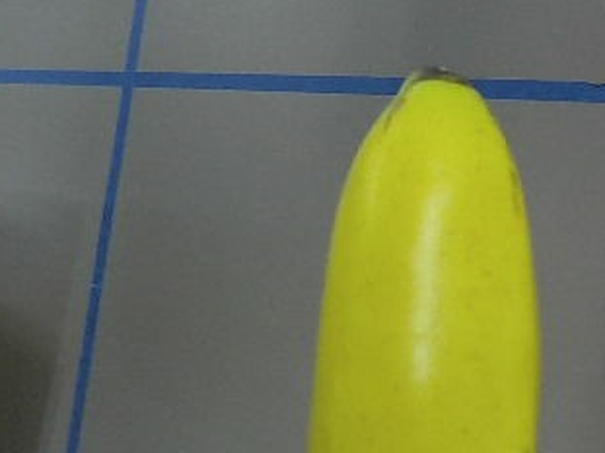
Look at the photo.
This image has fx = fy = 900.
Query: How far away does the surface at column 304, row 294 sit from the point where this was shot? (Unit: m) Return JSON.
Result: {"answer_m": 0.501}
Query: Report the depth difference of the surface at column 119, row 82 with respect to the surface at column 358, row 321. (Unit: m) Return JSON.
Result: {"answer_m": 0.457}
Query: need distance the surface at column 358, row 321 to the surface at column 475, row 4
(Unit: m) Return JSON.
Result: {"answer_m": 0.358}
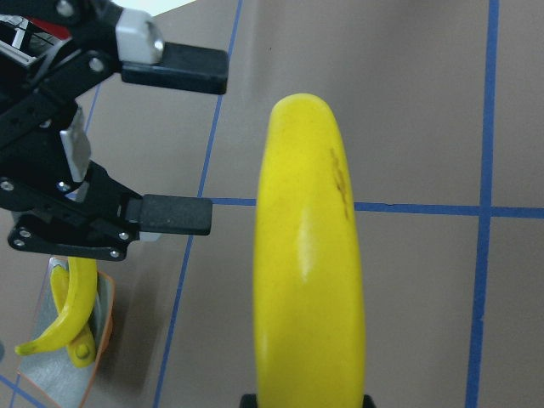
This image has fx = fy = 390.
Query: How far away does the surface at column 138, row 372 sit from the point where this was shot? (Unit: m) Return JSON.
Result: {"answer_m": 0.595}
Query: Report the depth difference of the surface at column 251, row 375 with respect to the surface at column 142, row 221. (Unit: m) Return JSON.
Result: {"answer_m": 0.238}
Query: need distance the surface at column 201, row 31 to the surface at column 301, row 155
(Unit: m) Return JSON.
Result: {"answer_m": 0.667}
